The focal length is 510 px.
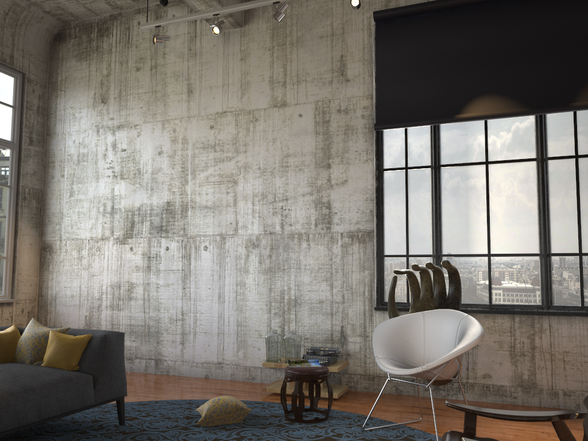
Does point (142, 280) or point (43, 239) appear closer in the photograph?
point (142, 280)

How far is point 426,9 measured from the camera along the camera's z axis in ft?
19.2

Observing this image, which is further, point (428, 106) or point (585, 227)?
point (428, 106)

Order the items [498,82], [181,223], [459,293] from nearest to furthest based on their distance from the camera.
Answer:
[459,293], [498,82], [181,223]

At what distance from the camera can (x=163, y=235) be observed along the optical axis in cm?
703

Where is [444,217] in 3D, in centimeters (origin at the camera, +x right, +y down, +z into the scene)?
(172, -22, 583)

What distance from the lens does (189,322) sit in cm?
678

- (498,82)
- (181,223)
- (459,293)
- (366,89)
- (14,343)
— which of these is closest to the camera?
(14,343)

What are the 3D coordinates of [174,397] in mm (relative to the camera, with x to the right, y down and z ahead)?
(-1300, 1746, 5528)

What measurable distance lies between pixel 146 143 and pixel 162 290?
2.11 m

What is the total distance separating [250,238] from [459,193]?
261 centimetres

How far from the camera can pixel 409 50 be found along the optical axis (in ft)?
19.7

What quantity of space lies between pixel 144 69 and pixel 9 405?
17.5 feet

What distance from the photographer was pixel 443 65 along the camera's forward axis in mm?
5849

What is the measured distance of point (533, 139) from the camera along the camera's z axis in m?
5.56

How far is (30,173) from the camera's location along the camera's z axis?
25.2 feet

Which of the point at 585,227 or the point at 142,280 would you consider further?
the point at 142,280

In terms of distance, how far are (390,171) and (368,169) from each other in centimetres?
27

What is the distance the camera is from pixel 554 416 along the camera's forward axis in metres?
2.83

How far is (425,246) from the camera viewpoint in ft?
19.3

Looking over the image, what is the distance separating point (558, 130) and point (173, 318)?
17.1 ft

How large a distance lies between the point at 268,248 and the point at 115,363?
2.61 metres

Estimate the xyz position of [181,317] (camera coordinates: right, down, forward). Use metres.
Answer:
(-1.51, 1.09, 6.83)
